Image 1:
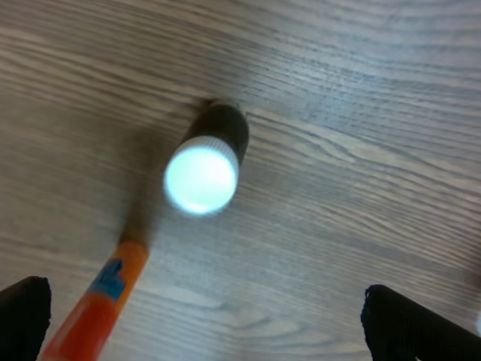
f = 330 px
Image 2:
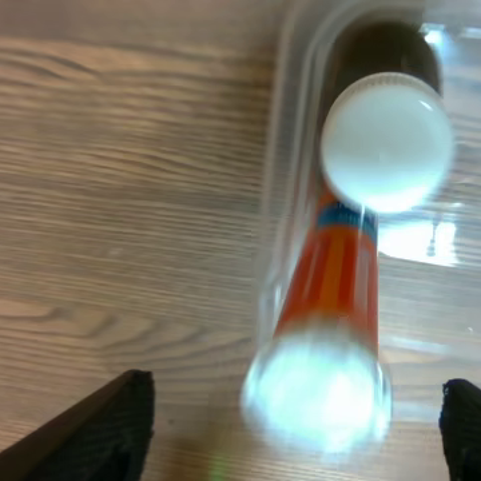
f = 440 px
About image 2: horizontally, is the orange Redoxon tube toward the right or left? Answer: right
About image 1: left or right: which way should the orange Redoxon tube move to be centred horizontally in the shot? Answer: right
